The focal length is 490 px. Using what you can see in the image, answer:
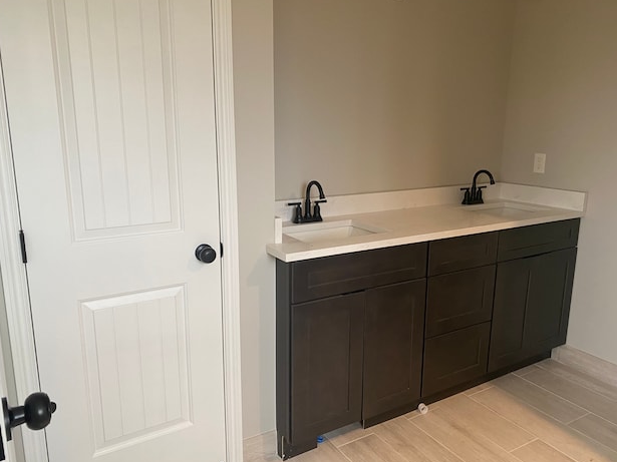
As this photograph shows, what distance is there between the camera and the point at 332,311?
2.05m

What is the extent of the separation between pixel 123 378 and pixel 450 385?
1.62 meters

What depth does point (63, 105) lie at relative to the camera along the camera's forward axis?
1.47 metres

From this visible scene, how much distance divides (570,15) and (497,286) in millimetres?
1581

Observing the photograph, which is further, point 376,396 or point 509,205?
point 509,205

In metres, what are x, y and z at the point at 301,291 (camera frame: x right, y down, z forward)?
(-0.03, 0.24, 1.95)

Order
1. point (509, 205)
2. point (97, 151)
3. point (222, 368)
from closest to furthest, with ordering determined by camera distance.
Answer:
1. point (97, 151)
2. point (222, 368)
3. point (509, 205)

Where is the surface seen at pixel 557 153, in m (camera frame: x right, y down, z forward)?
(1.47, -0.46, 2.88)

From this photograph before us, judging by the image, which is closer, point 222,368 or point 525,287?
point 222,368

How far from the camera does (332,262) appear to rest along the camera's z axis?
2.00 meters

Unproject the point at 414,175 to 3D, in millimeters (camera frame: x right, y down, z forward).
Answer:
(623, -323, 2863)

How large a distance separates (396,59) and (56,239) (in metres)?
1.92

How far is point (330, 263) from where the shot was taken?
2.00 metres

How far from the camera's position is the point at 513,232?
255cm

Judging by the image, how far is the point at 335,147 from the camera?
2533 millimetres

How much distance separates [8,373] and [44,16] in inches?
41.3

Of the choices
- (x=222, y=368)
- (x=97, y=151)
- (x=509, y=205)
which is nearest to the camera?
(x=97, y=151)

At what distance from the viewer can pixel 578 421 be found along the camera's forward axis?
7.88 ft

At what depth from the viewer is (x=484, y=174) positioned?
315 centimetres

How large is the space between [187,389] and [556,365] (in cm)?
224

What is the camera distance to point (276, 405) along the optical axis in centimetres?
215

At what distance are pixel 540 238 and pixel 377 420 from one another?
1316mm
